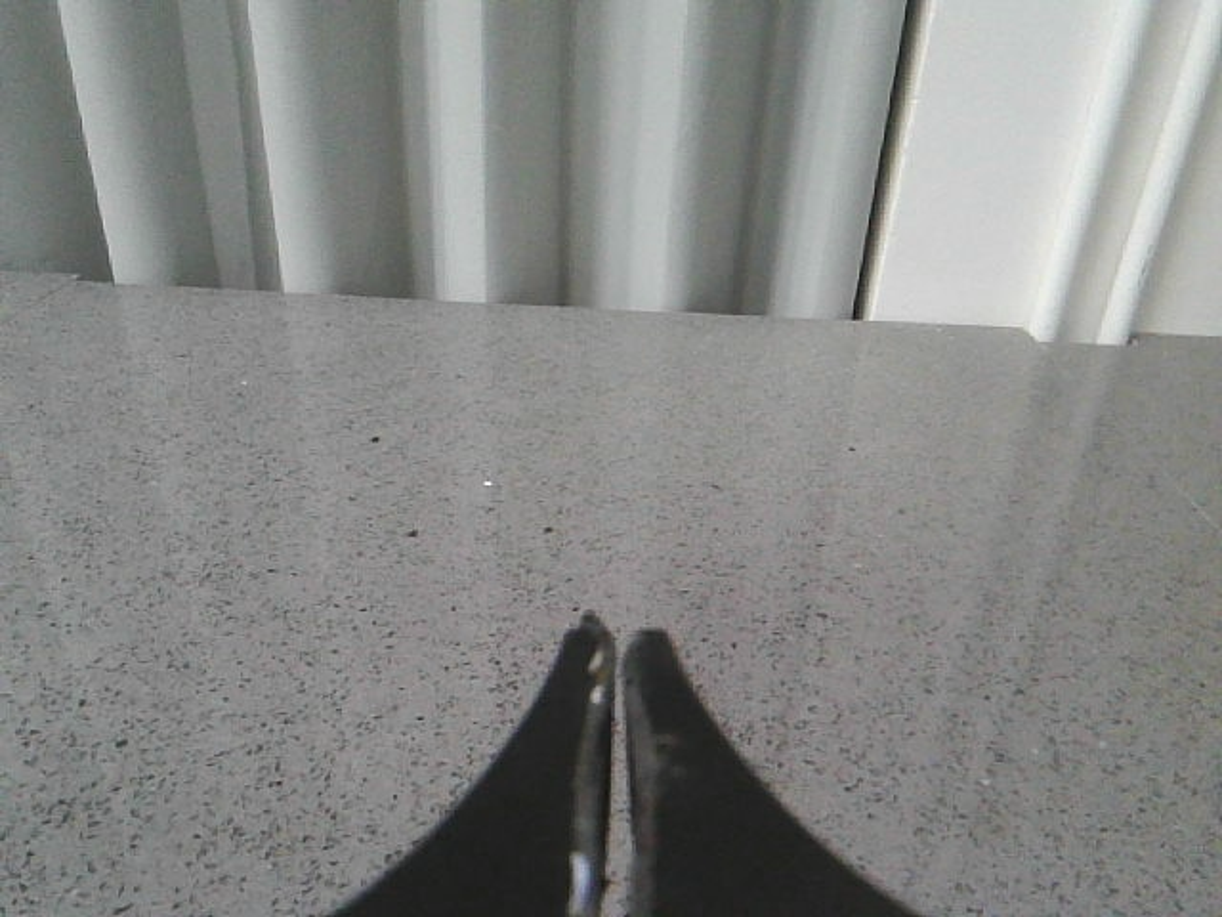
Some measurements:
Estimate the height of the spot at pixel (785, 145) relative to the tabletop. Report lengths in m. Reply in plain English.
It's 0.118 m up.

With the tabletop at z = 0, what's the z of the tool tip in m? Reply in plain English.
The drop is 0.154 m.

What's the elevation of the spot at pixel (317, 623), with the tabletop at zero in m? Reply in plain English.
It's 0.000 m up.

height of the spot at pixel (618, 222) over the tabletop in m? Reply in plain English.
It's 0.060 m up.

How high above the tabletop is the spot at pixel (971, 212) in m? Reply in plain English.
Its height is 0.083 m.

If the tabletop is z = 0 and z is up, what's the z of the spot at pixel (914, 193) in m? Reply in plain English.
It's 0.093 m up.

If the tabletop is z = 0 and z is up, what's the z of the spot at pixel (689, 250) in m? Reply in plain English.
It's 0.044 m up.

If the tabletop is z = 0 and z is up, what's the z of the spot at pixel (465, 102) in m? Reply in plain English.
Its height is 0.137 m.

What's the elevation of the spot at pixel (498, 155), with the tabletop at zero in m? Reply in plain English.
It's 0.104 m up.

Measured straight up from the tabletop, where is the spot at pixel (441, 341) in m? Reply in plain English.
It's 0.000 m up.

